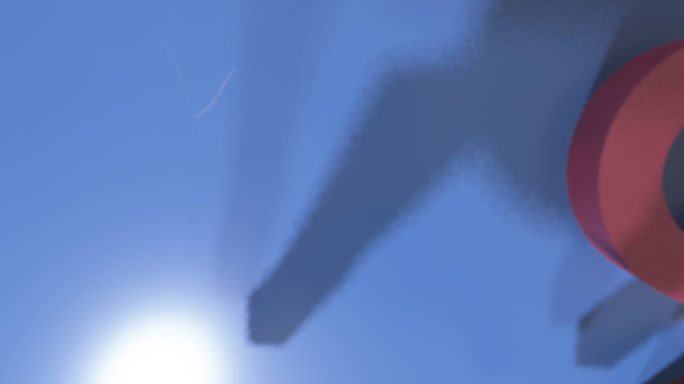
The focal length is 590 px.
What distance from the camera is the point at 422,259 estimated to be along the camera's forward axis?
0.473 ft

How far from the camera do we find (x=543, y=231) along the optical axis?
0.143 metres

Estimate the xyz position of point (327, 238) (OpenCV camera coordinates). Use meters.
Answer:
(-0.004, 0.012, 0.144)

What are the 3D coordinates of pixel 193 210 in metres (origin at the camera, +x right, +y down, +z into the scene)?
(-0.036, 0.005, 0.144)

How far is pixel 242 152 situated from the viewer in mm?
142

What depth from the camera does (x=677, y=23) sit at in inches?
5.33

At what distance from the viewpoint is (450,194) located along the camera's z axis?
14.2 cm

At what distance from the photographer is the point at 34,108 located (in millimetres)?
142

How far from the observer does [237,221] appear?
144 millimetres

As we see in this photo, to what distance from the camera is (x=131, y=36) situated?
5.46 inches

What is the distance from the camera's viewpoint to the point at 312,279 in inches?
5.73
